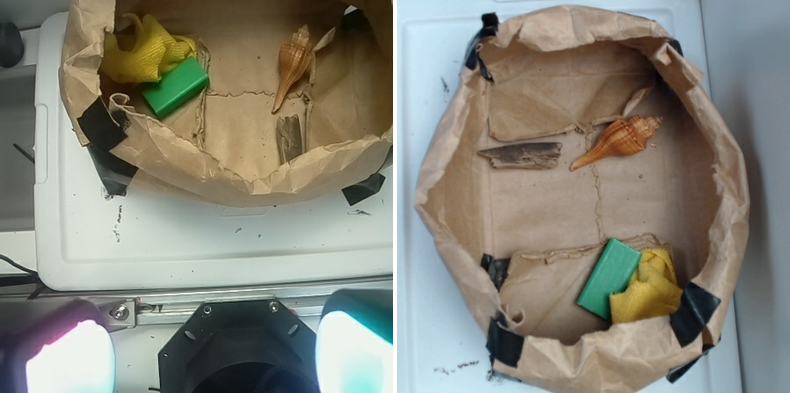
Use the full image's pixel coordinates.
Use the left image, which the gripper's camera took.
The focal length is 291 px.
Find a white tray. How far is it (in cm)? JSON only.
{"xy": [245, 246], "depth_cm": 28.2}
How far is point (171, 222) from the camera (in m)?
0.286
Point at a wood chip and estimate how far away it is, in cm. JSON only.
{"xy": [290, 139], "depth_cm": 27.4}
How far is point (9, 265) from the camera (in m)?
0.293
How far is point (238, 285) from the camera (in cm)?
28.2
